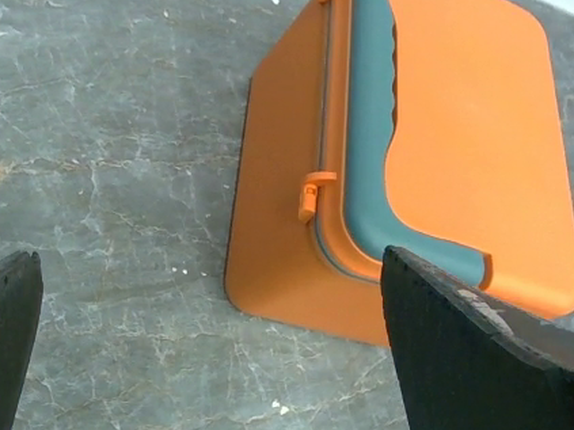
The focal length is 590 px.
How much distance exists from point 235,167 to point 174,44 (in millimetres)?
109

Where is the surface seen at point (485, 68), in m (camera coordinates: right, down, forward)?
(0.116, -0.087, 0.358)

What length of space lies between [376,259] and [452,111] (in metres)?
0.104

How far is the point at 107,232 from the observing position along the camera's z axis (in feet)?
1.207

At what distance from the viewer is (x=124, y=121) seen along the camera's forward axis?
400 mm

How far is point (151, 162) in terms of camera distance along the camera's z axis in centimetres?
40.0

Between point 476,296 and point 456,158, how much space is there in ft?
0.704

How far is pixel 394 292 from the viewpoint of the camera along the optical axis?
0.142m

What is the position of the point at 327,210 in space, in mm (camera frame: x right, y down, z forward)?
(19, -2, 288)

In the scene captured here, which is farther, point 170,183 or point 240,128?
point 240,128

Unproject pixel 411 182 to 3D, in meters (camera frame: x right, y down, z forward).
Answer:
(0.060, -0.016, 0.296)

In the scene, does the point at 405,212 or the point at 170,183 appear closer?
the point at 405,212

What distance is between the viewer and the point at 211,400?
0.367m

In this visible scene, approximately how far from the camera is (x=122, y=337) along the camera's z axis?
35.2cm

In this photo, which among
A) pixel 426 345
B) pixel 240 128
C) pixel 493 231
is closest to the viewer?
pixel 426 345

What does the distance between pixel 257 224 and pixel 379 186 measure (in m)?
0.105

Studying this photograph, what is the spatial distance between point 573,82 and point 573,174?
133 millimetres

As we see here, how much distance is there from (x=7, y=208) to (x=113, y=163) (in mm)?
76

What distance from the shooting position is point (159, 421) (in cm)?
34.7

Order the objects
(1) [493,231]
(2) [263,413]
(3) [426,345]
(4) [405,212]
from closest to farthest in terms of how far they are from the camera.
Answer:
(3) [426,345] < (4) [405,212] < (1) [493,231] < (2) [263,413]

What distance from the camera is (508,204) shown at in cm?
32.5

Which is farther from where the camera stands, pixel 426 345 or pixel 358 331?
pixel 358 331

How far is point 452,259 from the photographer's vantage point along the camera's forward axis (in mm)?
291
